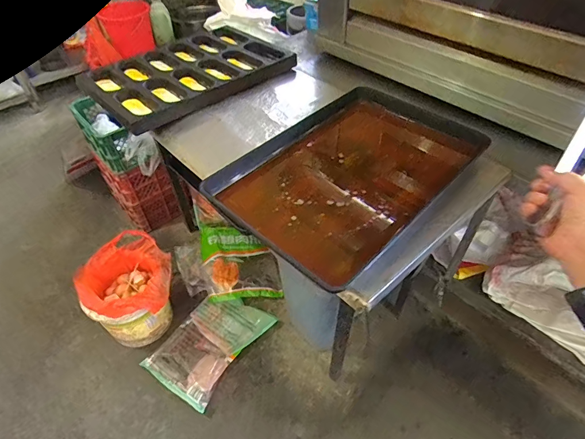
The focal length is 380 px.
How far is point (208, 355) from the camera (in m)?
1.35
